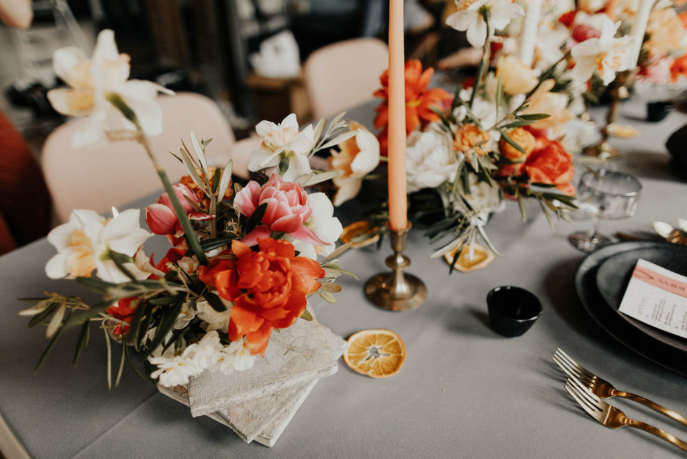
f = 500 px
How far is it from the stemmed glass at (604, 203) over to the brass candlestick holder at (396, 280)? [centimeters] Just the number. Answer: 30.2
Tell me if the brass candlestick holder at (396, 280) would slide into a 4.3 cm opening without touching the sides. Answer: No.
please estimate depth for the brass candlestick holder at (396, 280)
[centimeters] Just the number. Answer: 62.9
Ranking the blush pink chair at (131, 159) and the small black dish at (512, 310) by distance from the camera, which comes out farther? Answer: blush pink chair
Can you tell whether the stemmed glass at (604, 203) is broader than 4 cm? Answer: Yes.
